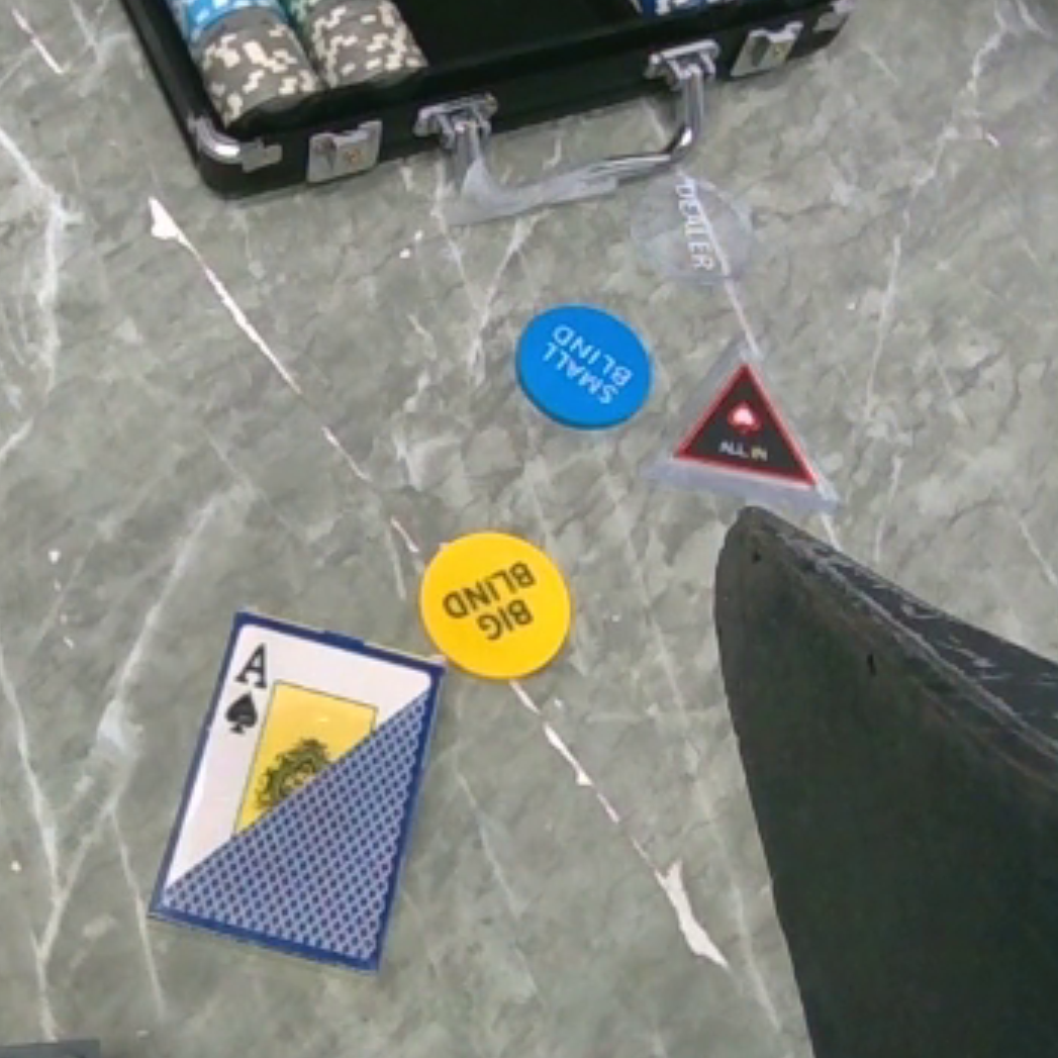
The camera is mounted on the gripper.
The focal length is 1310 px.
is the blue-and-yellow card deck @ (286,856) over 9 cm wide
no
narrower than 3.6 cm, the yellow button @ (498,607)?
no
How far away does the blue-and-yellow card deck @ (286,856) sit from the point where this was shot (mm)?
364 mm
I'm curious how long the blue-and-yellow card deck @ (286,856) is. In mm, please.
89 mm
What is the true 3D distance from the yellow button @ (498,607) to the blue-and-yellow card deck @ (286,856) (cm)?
10.8 cm
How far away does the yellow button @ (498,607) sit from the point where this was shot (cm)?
42.8 cm
